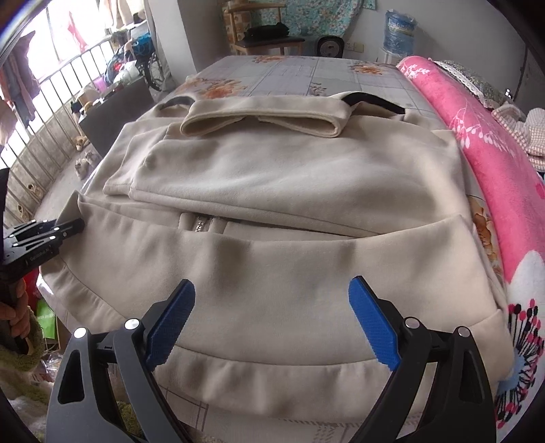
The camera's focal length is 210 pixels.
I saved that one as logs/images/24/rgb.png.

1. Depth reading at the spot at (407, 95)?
287 millimetres
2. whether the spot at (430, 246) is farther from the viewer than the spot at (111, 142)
nope
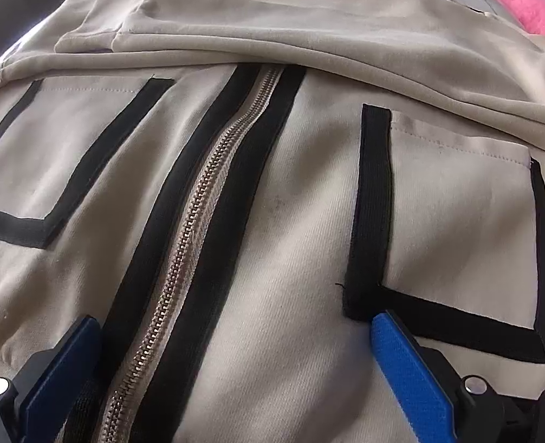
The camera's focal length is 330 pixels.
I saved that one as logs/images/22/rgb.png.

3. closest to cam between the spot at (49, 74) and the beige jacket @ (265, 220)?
the beige jacket @ (265, 220)
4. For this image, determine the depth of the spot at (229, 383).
99 millimetres
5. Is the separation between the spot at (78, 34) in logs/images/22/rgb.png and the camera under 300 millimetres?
yep
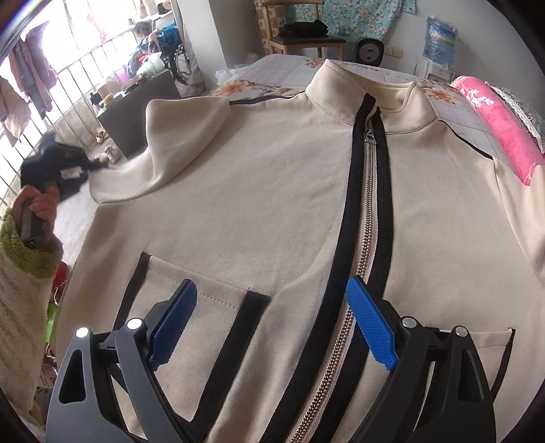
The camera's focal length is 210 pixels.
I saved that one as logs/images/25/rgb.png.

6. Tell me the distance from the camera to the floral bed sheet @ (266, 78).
346 millimetres
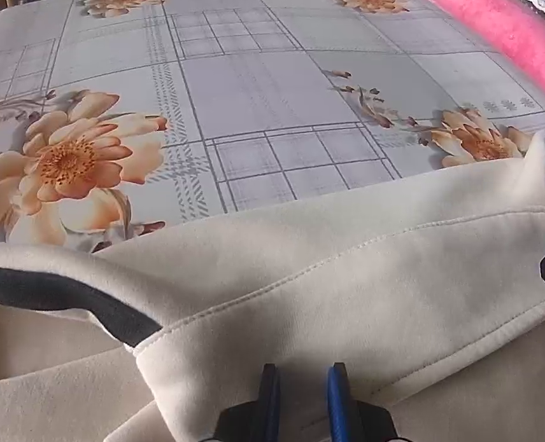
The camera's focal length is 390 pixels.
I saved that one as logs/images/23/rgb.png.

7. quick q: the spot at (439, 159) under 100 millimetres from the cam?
nope
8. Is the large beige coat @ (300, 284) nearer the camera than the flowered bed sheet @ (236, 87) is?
yep
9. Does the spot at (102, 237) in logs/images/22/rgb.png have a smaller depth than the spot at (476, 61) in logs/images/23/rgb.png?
yep
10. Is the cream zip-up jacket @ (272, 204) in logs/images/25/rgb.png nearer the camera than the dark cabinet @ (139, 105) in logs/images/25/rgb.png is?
yep
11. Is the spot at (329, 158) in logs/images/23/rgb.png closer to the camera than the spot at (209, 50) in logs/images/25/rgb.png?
yep
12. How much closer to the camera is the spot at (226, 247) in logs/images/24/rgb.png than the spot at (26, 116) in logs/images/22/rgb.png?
24 millimetres
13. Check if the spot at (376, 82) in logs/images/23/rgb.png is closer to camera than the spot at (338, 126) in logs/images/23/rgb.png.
nope
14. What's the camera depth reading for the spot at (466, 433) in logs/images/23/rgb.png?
117 millimetres
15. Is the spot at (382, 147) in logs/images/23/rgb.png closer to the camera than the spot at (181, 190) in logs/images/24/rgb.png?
nope
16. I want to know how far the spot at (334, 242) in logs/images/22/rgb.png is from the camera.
124 millimetres
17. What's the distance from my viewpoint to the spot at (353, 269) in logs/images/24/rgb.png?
137 millimetres
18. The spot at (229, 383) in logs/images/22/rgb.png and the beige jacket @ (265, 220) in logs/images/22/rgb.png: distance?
64 millimetres
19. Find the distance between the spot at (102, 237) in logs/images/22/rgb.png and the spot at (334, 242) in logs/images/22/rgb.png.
93 millimetres
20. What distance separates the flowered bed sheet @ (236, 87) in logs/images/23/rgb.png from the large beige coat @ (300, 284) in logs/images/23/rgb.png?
171 millimetres
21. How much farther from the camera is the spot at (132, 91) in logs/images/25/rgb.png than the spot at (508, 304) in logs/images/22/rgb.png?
767 millimetres
